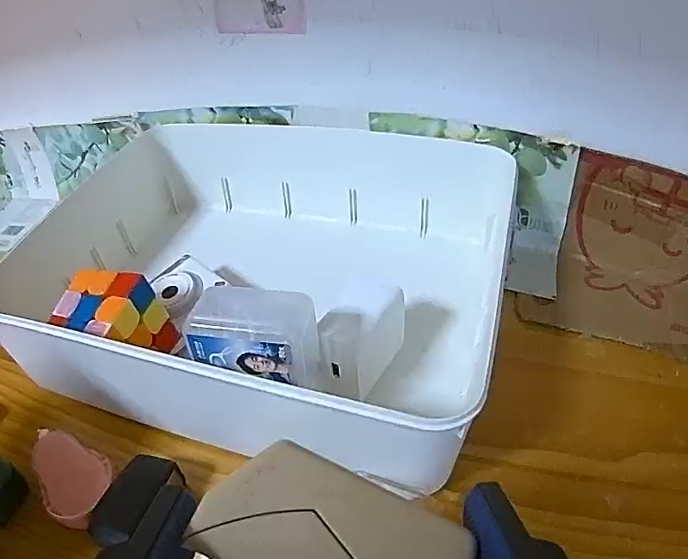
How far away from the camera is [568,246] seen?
0.39m

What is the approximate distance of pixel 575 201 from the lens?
1.213ft

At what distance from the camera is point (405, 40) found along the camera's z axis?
0.34 meters

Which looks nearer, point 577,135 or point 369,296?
point 369,296

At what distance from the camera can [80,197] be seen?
1.209ft

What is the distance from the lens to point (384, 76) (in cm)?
36.1

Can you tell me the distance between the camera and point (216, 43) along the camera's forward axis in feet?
1.24

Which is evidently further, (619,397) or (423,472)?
(619,397)

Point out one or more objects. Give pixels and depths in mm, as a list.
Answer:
- cube (112, 309): 272 mm

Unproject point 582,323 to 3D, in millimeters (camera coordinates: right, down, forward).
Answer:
(168, 27, 344)

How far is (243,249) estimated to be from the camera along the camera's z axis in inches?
16.87

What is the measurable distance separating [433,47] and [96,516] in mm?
354

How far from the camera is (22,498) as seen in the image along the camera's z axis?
25.7cm

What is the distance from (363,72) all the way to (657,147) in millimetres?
216

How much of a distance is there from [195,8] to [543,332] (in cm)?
35.3

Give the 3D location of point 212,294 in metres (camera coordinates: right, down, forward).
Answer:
(-0.064, 0.006, 0.253)

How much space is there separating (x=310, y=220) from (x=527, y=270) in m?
0.18

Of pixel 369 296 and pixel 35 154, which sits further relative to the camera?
pixel 35 154
